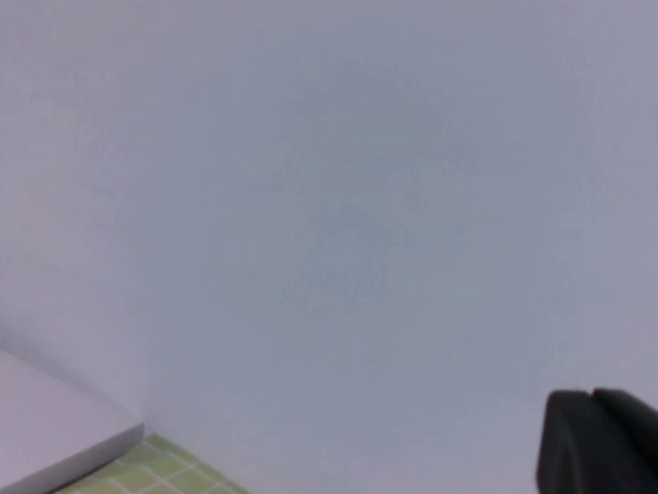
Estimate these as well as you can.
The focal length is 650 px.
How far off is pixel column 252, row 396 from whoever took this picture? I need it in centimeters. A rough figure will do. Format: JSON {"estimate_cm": 61}
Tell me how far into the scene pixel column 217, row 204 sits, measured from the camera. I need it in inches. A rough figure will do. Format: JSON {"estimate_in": 23}
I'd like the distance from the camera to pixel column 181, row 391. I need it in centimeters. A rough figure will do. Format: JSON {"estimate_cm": 66}
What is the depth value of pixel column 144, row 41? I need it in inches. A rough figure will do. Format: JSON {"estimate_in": 23}
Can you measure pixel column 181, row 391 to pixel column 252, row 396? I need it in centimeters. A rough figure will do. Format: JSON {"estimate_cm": 9}
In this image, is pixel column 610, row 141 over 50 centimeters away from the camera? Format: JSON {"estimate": false}
